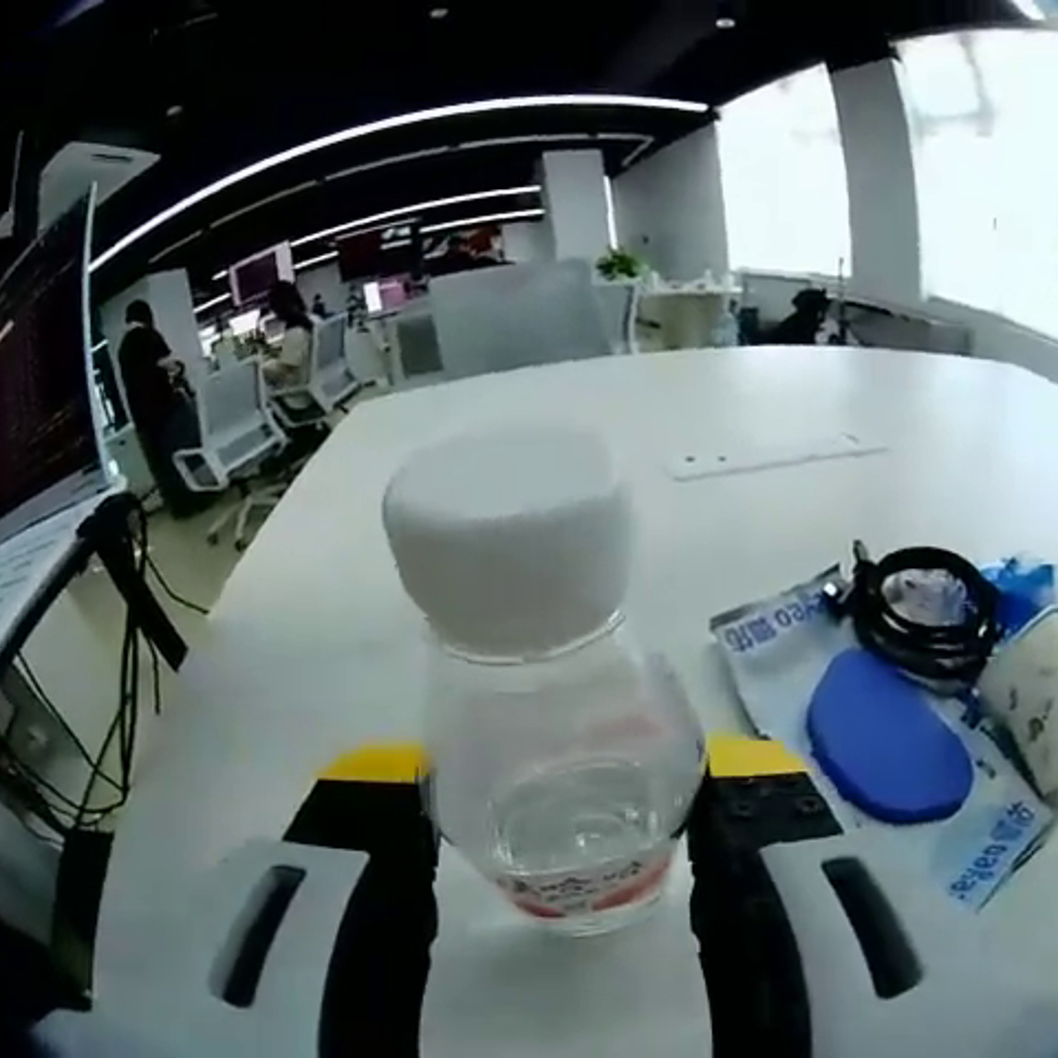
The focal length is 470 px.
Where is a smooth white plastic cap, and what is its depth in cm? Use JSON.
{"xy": [505, 519], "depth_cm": 5.3}
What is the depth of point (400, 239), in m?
2.591
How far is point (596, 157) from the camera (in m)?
4.114
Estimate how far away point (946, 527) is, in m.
0.304
